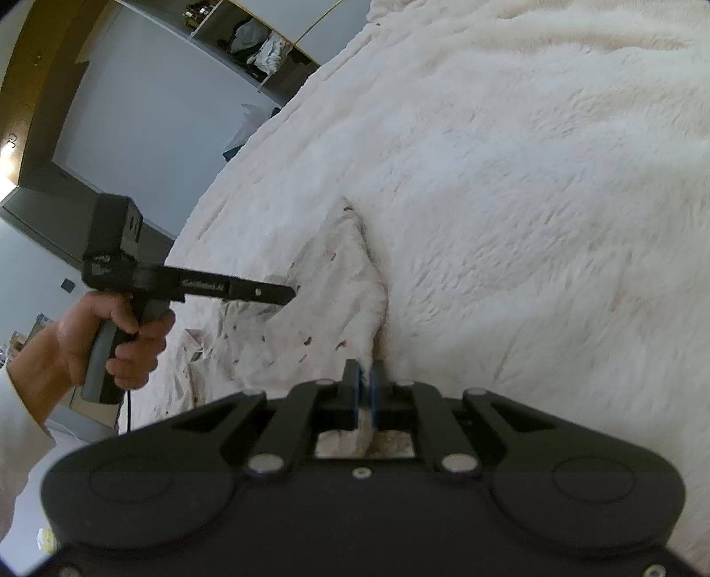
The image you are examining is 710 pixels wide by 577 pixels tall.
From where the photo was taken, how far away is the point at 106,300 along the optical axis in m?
0.22

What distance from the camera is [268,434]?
0.224ft

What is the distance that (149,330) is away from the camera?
0.816 ft

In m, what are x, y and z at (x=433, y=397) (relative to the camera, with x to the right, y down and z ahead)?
(0.020, 0.026, 0.091)

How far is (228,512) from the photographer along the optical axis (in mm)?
43

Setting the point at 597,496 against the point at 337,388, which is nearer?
the point at 597,496

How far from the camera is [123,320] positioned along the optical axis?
226mm

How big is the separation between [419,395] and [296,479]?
0.158ft

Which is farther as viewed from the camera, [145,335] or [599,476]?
[145,335]

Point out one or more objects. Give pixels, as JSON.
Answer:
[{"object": "pale wall", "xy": [147, 88]}, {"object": "fluffy blanket", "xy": [532, 178]}, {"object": "garment", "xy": [329, 293]}]

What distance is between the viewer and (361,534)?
0.136 ft

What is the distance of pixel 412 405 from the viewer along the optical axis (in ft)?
0.30

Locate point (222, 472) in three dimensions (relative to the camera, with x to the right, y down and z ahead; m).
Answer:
(-0.026, 0.031, 0.053)

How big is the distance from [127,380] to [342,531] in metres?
0.29

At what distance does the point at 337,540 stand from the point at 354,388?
0.07 metres

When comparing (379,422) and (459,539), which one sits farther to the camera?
(379,422)

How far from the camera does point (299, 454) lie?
0.209ft

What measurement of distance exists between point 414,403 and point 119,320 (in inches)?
10.16
